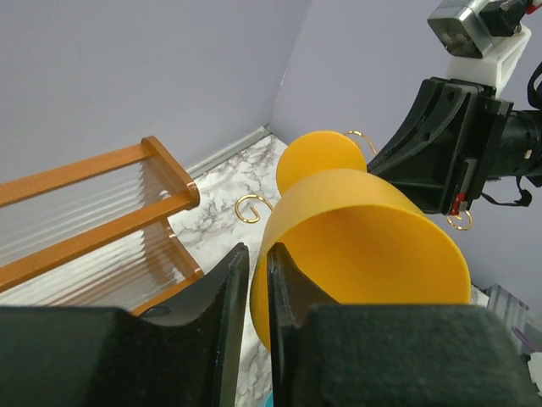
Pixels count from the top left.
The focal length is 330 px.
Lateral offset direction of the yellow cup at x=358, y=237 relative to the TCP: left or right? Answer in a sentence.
From the hand's current position, the yellow cup at x=358, y=237 is to the right.
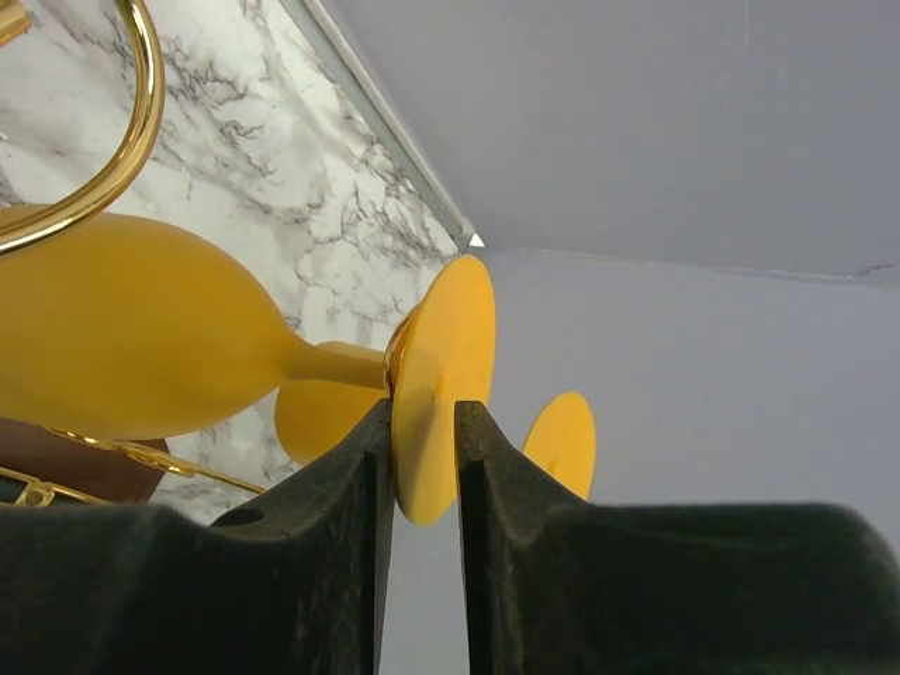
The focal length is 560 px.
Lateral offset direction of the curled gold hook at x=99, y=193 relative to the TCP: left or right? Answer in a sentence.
From the hand's current position, the curled gold hook at x=99, y=193 is to the left.
